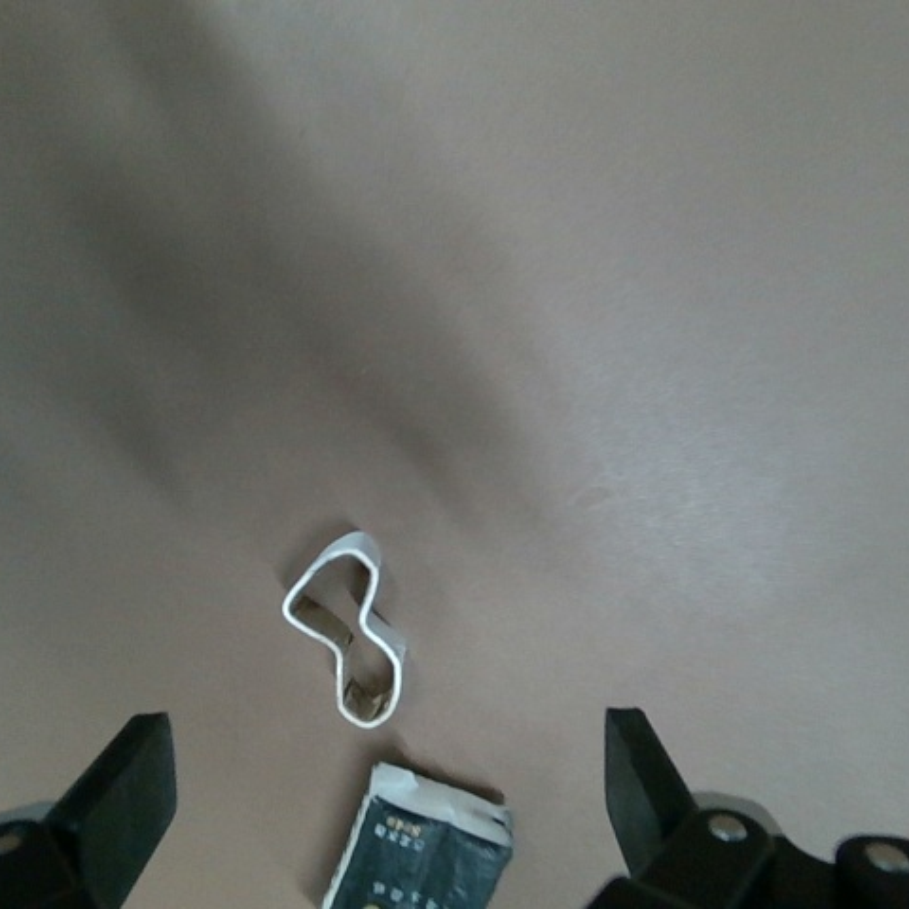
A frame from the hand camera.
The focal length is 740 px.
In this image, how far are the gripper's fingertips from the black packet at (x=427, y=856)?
4.5 in.
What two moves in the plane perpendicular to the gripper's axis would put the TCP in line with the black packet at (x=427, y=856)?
0.3 in to the right, then 3.4 in down.
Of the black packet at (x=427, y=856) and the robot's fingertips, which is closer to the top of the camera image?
The robot's fingertips.
